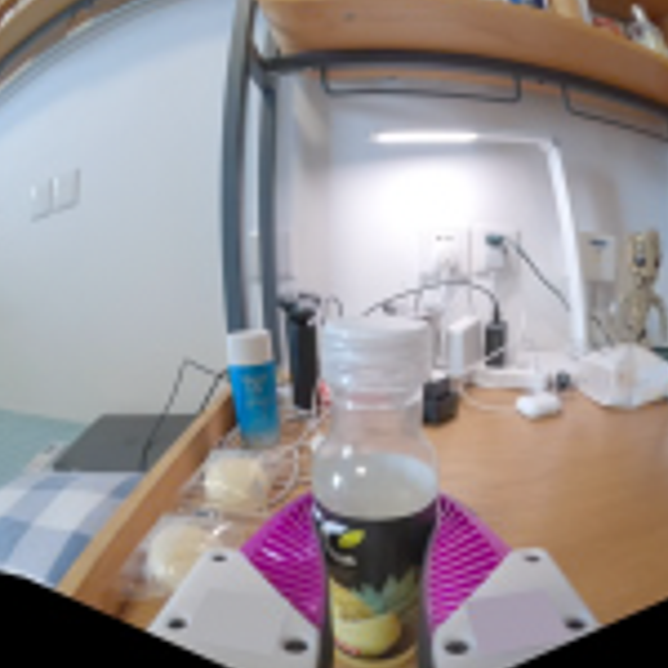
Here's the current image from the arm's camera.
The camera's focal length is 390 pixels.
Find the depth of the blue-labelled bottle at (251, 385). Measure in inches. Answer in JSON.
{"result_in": 15.6}
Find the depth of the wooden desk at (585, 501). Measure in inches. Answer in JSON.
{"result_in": 10.4}
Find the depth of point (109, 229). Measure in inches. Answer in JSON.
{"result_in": 26.4}
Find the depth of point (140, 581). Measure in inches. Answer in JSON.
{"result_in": 7.2}
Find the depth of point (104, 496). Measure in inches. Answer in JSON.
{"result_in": 13.9}
